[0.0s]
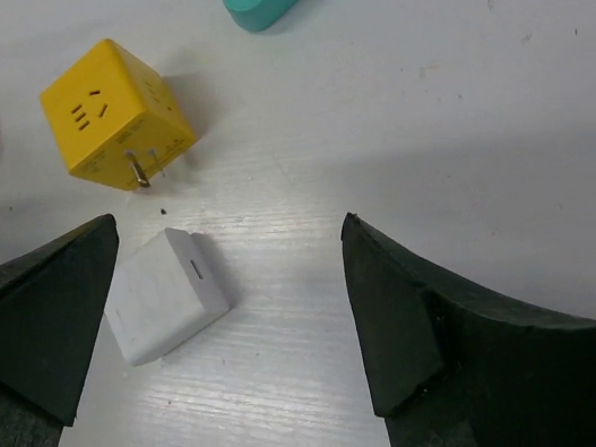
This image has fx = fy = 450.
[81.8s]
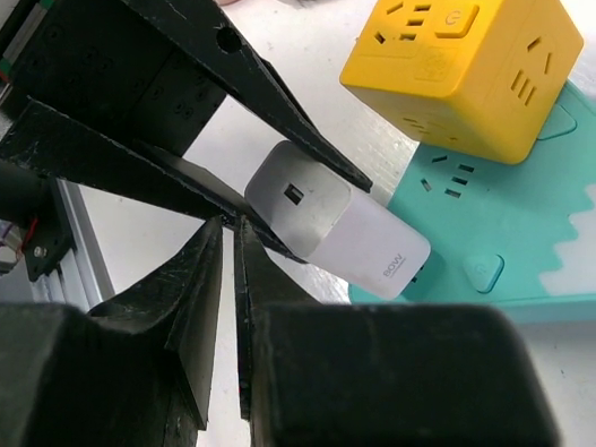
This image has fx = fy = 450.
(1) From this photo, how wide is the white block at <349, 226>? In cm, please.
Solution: about 3.1 centimeters
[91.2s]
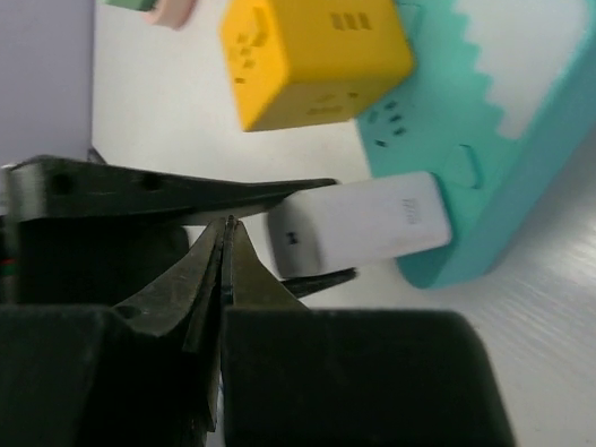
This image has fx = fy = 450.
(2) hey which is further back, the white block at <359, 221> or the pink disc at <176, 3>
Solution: the pink disc
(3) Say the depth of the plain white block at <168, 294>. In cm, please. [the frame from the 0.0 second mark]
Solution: about 23.3 centimeters
